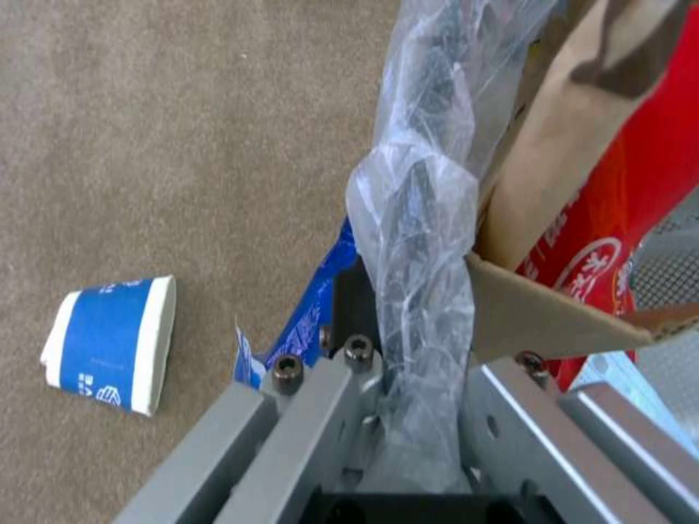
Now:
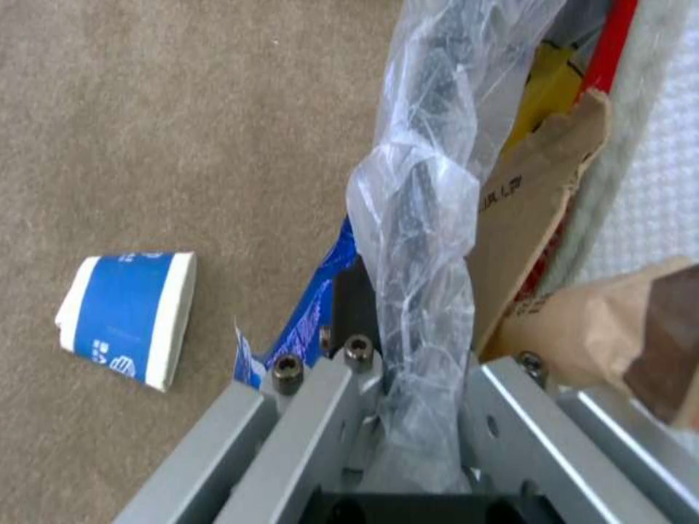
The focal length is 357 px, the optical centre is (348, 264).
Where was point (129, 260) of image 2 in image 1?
[109, 291]
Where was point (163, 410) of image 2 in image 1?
[150, 434]
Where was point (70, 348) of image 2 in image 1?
[56, 384]
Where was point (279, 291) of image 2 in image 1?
[259, 303]
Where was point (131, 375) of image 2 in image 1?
[117, 403]
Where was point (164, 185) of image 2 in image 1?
[140, 213]
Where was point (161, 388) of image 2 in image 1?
[147, 412]
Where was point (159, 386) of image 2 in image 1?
[145, 411]
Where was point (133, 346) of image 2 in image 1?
[117, 374]
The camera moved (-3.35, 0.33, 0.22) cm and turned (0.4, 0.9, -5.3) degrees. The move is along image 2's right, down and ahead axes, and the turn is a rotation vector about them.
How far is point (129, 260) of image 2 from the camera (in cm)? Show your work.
In image 1: (109, 291)
Lens distortion: small
Corrected for the turn = (109, 291) rotated by (-0.4, -0.9, 5.3) degrees = (99, 271)
Shift in x = 99 - 129 = -30 px
Pixels from centre = 99 - 348 = -249 px
Depth = (focal length × move right - pixels from centre × move ahead) / shift = (357 × (-3.35) - (-249) × 0.22) / (-30) = (-1195.95 - (-54.78)) / (-30) = -1141.17 / (-30) = 38.0 cm
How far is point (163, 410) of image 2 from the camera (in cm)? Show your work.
In image 1: (150, 434)
Lens distortion: small, but non-square pixels can throw off triangulation
Depth ≈ 35.9 cm
